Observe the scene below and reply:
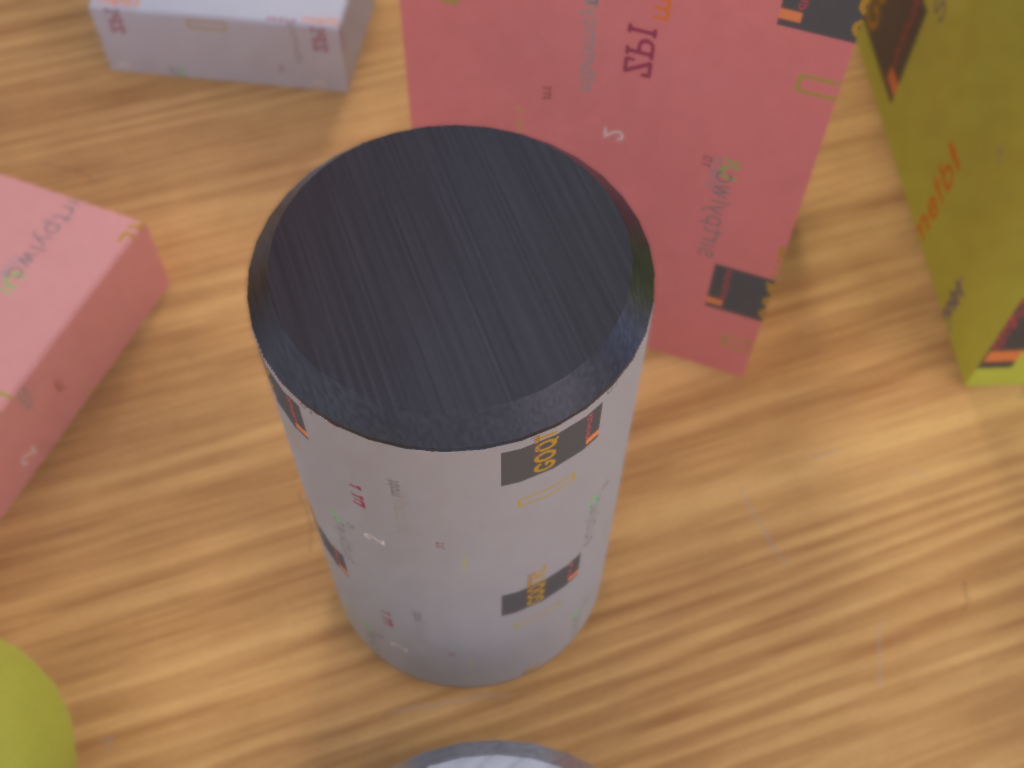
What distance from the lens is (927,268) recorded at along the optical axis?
1.091 feet

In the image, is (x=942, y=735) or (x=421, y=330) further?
(x=942, y=735)

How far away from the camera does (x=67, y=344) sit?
11.33 inches

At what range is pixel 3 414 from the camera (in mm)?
272

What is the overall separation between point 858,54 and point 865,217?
74mm

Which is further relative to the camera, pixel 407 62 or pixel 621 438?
pixel 407 62

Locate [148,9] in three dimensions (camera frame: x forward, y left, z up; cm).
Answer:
(35.2, 11.5, 11.8)

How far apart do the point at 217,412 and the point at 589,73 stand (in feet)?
0.45

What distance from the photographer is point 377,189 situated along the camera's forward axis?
0.18m

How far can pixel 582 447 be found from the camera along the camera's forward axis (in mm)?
178

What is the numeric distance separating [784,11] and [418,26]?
8.1cm

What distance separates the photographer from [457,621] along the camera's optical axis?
0.22m

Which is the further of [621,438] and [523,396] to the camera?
[621,438]

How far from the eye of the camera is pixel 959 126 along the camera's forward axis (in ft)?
1.01

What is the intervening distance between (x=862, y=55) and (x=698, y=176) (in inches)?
6.31

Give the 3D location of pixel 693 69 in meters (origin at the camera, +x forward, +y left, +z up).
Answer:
(0.230, -0.037, 0.065)

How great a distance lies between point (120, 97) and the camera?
0.37 metres
